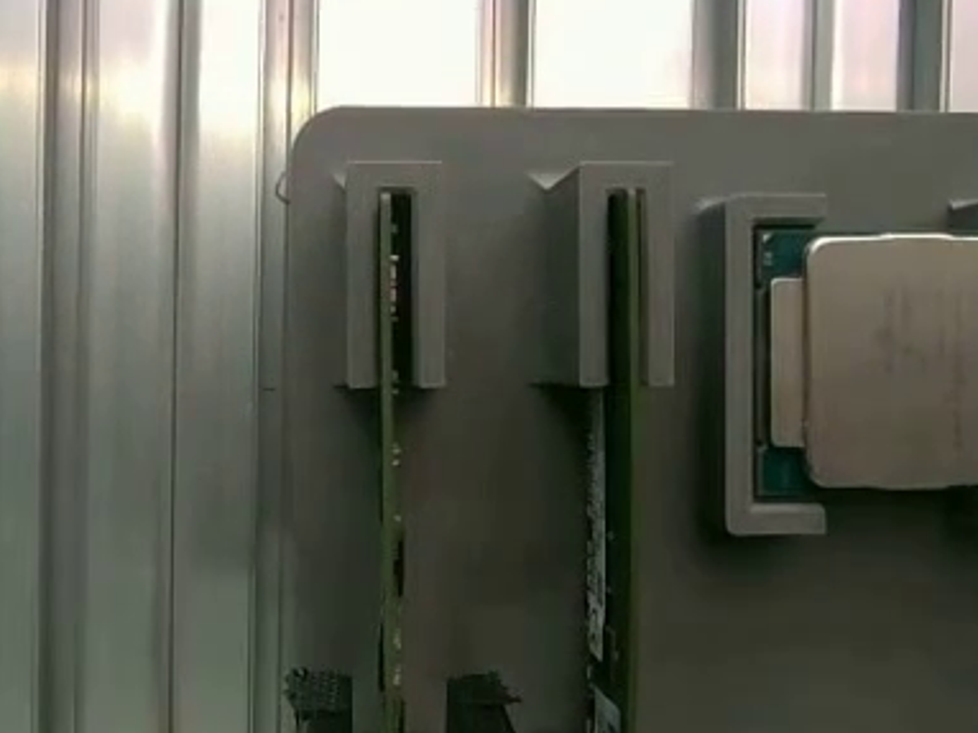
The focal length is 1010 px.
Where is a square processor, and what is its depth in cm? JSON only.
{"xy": [915, 356], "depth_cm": 16.8}
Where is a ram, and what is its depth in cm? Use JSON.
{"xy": [389, 458], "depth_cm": 15.8}
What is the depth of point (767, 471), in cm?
17.2
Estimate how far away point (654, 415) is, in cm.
18.0
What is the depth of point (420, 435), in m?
0.179
